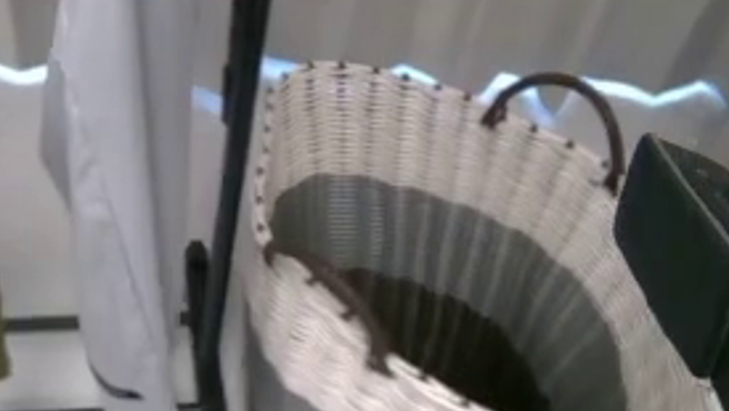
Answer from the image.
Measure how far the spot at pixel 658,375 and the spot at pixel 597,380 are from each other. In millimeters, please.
112 mm
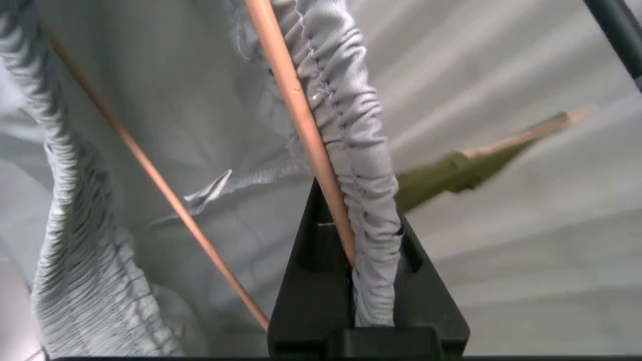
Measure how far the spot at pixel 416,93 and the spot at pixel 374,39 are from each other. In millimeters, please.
285 mm
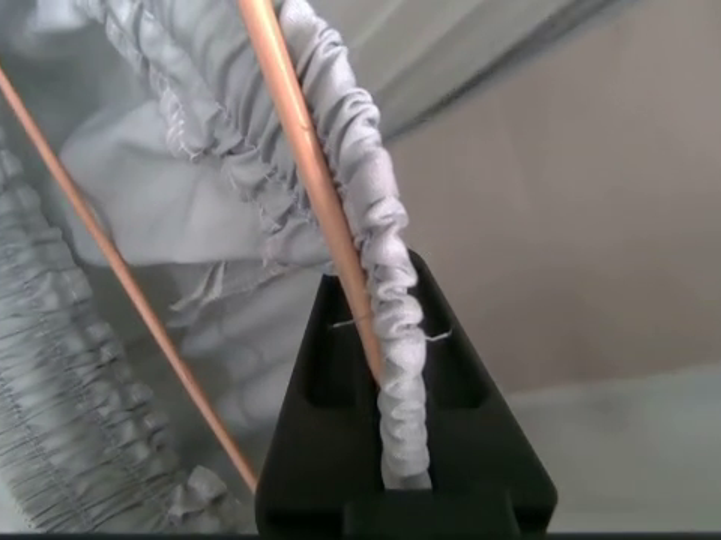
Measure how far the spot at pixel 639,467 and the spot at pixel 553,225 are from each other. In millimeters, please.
547 mm
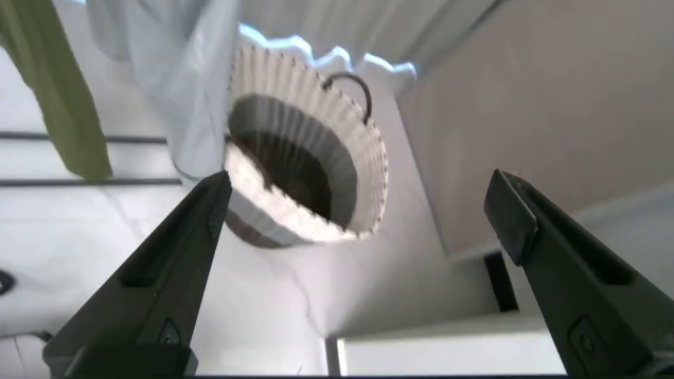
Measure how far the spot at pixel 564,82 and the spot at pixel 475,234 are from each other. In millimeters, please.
600 mm
